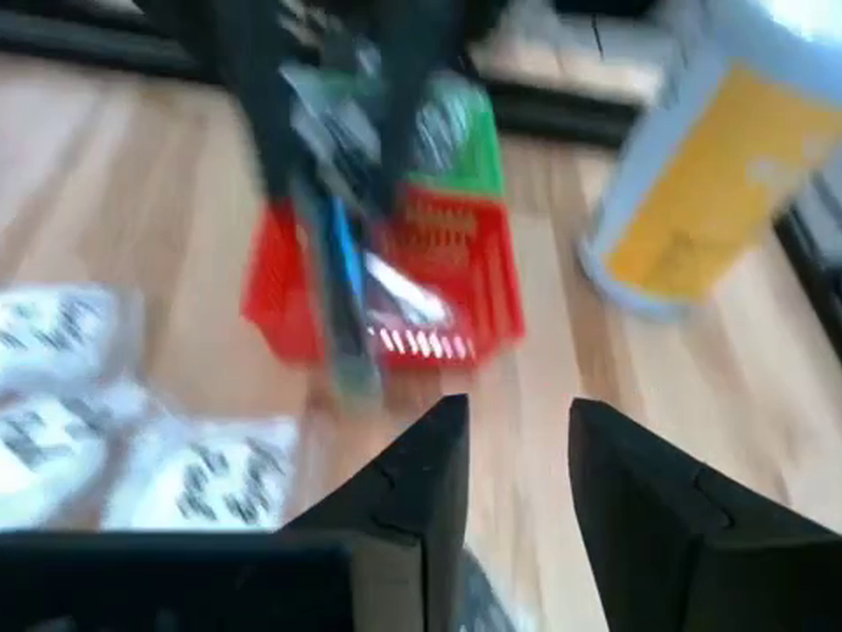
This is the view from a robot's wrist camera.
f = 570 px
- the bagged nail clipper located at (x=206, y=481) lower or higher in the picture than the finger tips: lower
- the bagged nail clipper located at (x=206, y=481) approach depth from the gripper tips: 0.127m
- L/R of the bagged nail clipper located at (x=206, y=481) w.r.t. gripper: left
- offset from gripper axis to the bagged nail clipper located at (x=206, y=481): left 0.132m, down 0.110m
